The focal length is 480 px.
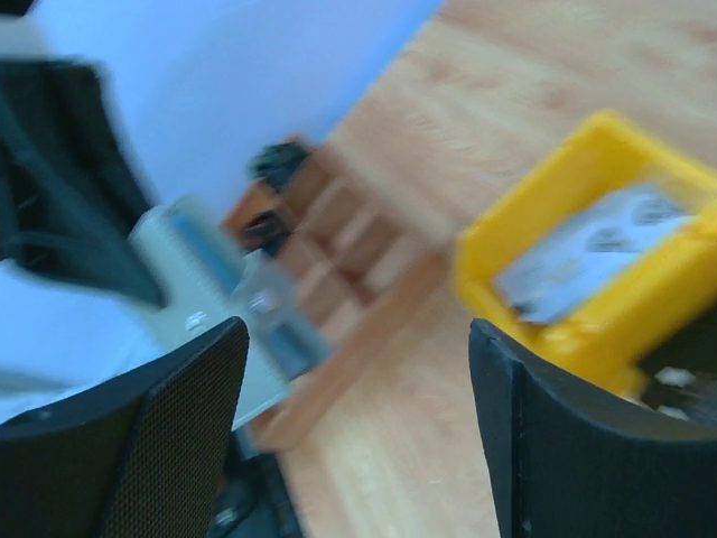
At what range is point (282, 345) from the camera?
0.222 m

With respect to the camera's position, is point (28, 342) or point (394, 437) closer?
point (394, 437)

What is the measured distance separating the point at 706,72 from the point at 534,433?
0.439 meters

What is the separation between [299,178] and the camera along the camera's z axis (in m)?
0.631

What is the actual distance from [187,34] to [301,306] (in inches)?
14.51

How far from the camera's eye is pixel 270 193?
64.5cm

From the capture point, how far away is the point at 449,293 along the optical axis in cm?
46.1

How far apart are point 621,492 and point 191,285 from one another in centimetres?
19.7

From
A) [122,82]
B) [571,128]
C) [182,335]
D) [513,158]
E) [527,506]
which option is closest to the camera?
[527,506]

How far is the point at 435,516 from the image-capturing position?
1.255 feet

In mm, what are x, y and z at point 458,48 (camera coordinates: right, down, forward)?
(127, -278, 600)

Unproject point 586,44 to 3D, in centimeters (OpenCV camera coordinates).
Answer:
(23.2, -22.8, 47.5)

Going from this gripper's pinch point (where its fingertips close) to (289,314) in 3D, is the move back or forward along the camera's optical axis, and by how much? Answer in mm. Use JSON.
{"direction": "forward", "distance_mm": 78}

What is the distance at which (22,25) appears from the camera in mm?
237

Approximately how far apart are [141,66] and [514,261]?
1.655 feet

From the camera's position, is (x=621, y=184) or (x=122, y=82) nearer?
(x=621, y=184)

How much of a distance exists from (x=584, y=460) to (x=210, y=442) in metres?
0.085

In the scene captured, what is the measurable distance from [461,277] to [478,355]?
0.276 meters

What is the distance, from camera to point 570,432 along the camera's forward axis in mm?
70

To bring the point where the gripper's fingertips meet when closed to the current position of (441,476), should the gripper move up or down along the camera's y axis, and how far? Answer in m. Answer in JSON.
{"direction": "down", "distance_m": 0.152}

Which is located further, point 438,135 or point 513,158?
point 438,135

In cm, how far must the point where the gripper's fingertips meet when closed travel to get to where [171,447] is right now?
6.7

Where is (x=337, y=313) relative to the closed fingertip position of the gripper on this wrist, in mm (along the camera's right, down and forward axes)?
(-23, 31, 393)

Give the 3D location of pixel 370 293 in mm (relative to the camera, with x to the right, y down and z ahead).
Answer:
(13, 26, 522)

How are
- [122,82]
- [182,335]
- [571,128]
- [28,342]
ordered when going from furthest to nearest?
[28,342] > [122,82] > [571,128] > [182,335]

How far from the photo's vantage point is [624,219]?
35.9 cm

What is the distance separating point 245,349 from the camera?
147 millimetres
